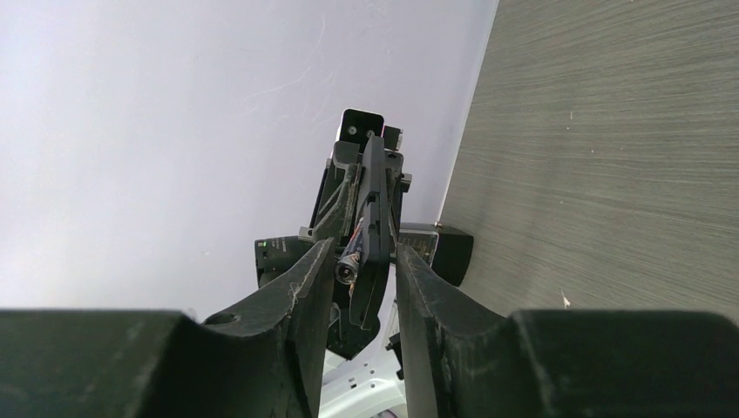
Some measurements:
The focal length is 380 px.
depth from camera for the spot at pixel (441,246)
62.6 centimetres
Given 100 centimetres, is the spot at pixel (1,137) nearer the camera than that?
Yes
closer one? the spot at pixel (330,227) / the spot at pixel (274,31)
The spot at pixel (330,227)
Estimate the camera's range to the spot at pixel (203,79).
62.4 centimetres
Estimate the true distance between the spot at pixel (441,246) and the spot at pixel (274,31).
46.5 centimetres
camera to the spot at pixel (526,97) longer than camera to the spot at pixel (260,206)?
No
